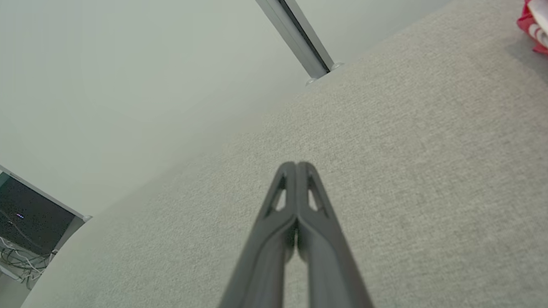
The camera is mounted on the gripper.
**Question:** How far is the spot at pixel 530,293 from me, looking through this camera? In mm, please. Roughly is fine.
**Answer:** 122

**Question:** Is the spot at pixel 529,33 set back farther from the camera than the spot at pixel 179,261? Yes or no?
**Answer:** no

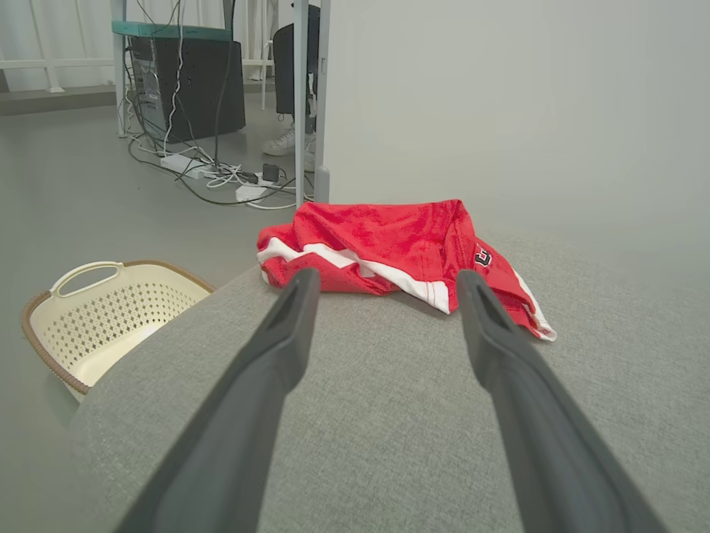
**Question:** How far is the spot at pixel 362,416 from me, looking through this camera? In mm, please. Roughly is fine.
**Answer:** 226

**Question:** Is the spot at pixel 213,347 set back farther from the camera than the spot at pixel 211,129? Yes or no?
**Answer:** no

